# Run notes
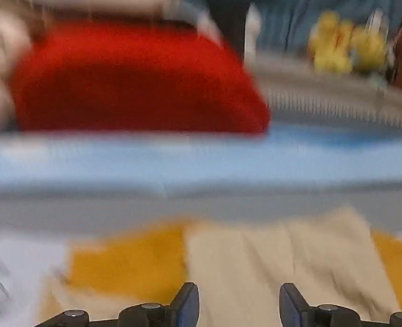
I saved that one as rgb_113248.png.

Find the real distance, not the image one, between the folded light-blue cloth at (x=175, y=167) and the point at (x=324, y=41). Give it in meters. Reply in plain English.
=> Roughly 1.082m.
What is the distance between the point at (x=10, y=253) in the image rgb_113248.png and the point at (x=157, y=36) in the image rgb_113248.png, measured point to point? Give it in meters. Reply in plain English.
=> That's roughly 0.578m.
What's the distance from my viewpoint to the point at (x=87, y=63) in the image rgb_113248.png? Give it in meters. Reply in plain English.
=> 0.675m from the camera.
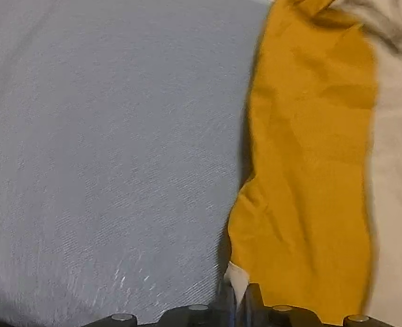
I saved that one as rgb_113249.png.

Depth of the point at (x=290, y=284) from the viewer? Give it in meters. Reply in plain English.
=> Roughly 0.185m.
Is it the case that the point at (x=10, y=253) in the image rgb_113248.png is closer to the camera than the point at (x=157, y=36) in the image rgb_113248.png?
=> yes
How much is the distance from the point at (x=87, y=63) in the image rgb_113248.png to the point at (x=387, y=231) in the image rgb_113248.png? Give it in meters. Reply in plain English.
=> Around 0.693m, point to point.
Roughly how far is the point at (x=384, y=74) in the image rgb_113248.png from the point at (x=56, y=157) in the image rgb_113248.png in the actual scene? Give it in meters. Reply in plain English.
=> Roughly 1.447m in a straight line.
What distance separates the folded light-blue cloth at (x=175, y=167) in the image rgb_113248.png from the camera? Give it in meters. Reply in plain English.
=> Somewhere near 0.716m.
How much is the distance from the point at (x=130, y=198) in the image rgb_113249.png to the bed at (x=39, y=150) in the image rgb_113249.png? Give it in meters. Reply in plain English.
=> Approximately 0.073m.
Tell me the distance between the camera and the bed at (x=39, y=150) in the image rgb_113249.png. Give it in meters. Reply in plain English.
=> Looks like 0.220m.
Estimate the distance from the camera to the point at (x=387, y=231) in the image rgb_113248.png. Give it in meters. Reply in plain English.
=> 0.619m, roughly.
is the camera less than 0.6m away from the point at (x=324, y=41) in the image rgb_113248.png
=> no
